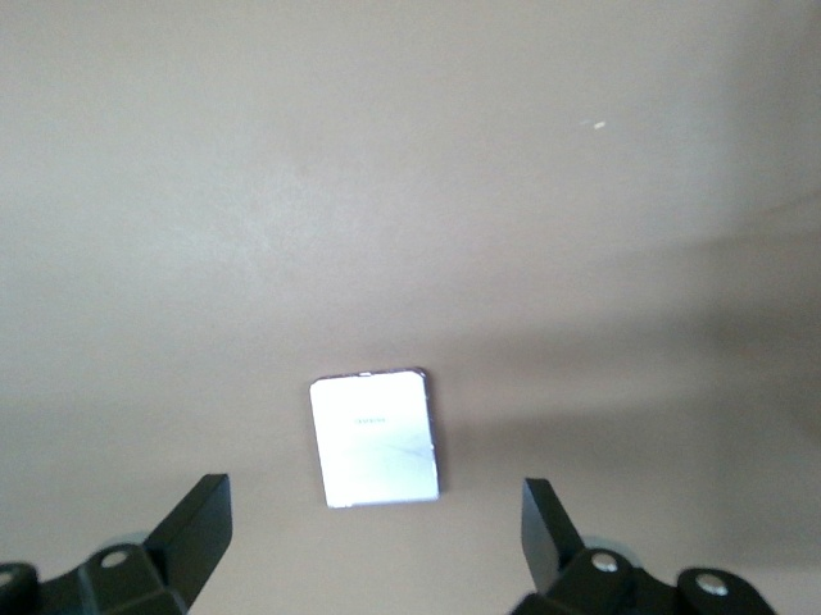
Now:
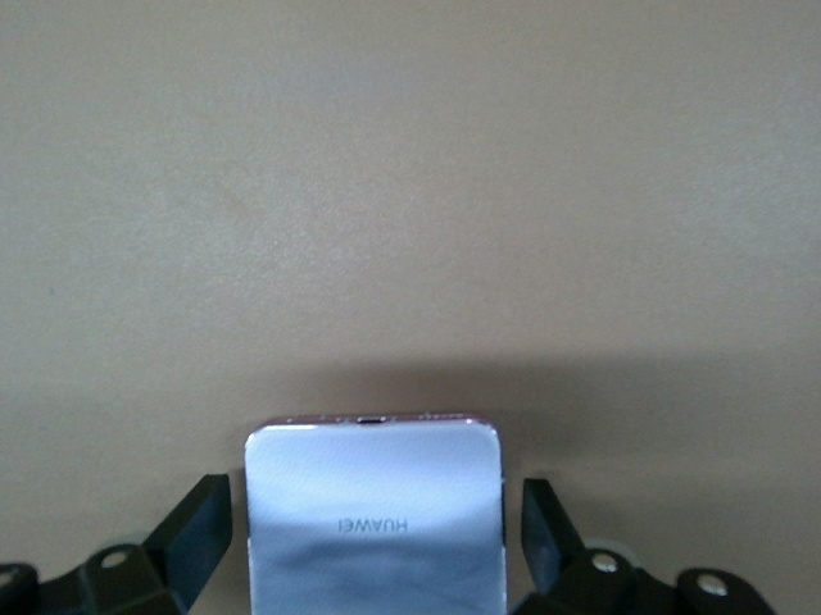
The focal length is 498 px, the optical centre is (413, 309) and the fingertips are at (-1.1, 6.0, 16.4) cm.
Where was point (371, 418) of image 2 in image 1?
[365, 372]
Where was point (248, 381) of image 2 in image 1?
[307, 359]
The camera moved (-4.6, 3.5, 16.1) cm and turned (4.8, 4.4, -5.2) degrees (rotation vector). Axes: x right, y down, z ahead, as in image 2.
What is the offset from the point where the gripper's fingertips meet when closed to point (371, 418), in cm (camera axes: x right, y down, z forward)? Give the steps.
Same point in image 1: (365, 372)
Lens distortion: small
Corrected for the turn = (365, 372) rotated by (-4.8, -4.4, 5.2) degrees = (318, 409)
Disparity in x = 318 - 371 = -53 px
Pixels from centre = 318 - 413 = -95 px
Depth = (focal length * move right - pixels from centre * move ahead) / disparity = (498 * (-4.6) - (-95) * 16.1) / (-53) = (-2290.8 - (-1529.5)) / (-53) = -761.3 / (-53) = 14.4 cm
Right of the camera = (x - centre x) * depth / focal length = (371 - 413) * 14.4 / 498 = -1.2 cm
Down from the camera = (y - centre y) * depth / focal length = (418 - 309) * 14.4 / 498 = 3.2 cm
From the fingertips = (right, down, depth) - fingertips = (-1.2, 3.2, 14.4) - (-1.1, 6.0, 16.4) = (-0.1, -2.8, -2.0) cm
Would the fingertips close on that exact spot? no
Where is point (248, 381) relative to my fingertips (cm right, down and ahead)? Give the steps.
Same point in image 1: (307, 359)
Lens distortion: small, but the point shifts too little to triangulate reliably
Estimated depth ~ 15.9 cm
Right of the camera = (x - centre x) * depth / focal length = (248 - 413) * 15.9 / 498 = -5.3 cm
Down from the camera = (y - centre y) * depth / focal length = (381 - 309) * 15.9 / 498 = 2.3 cm
From the fingertips = (right, down, depth) - fingertips = (-5.3, 2.3, 15.9) - (-1.1, 6.0, 16.4) = (-4.2, -3.7, -0.5) cm
Would the fingertips close on that exact spot? no
